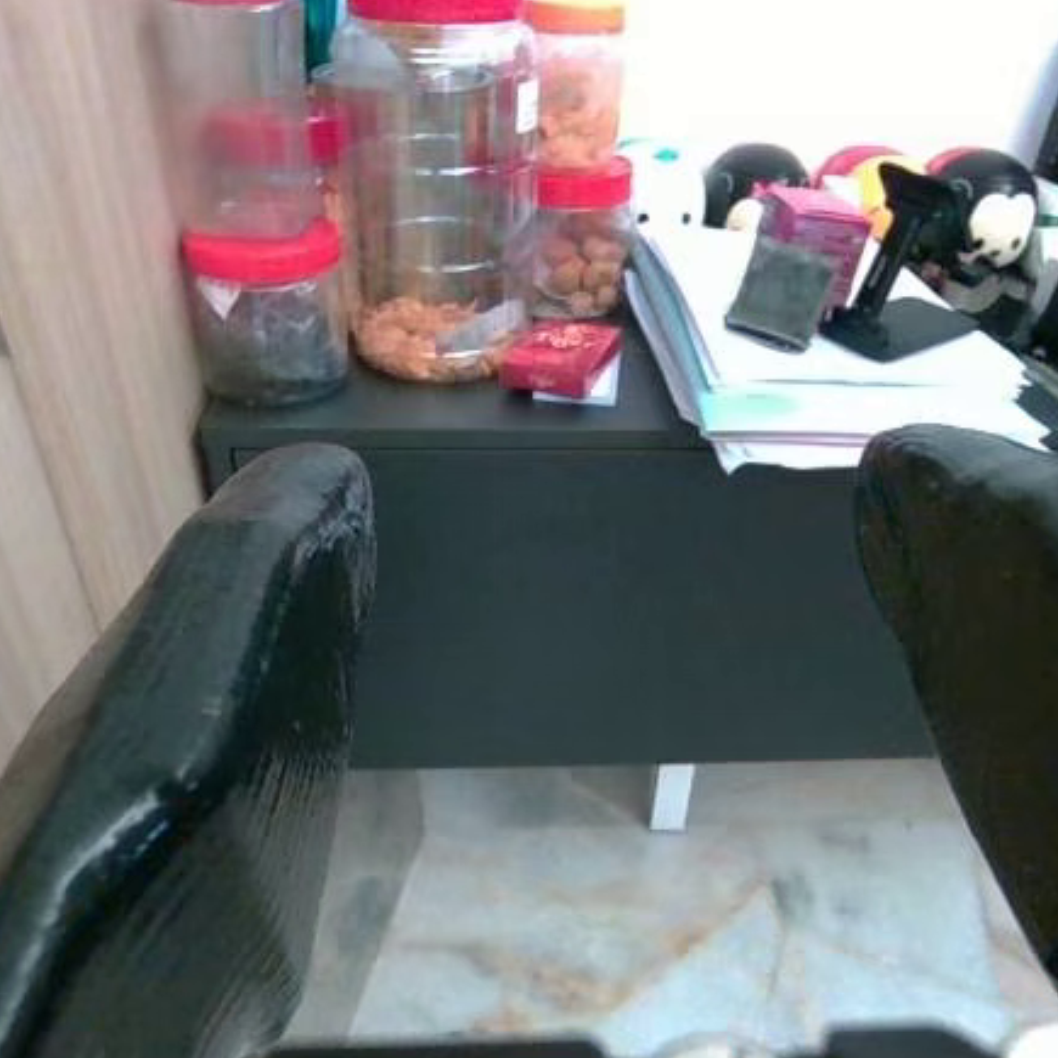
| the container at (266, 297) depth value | 62.1 centimeters |
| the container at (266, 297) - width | 9.8 centimeters |
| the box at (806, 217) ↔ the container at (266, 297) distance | 36.6 centimeters |
